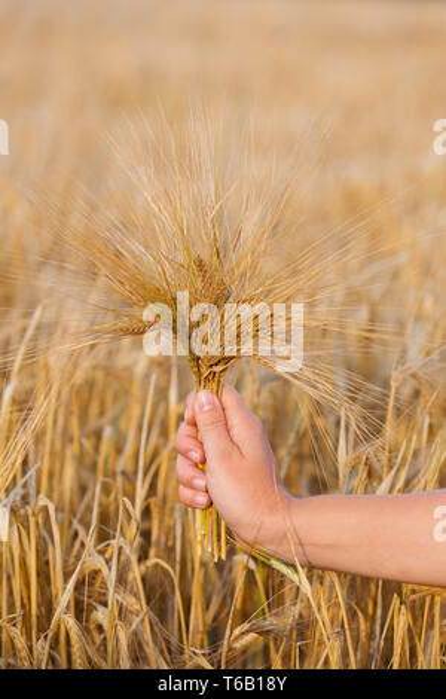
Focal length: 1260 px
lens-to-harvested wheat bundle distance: 94.6 centimeters
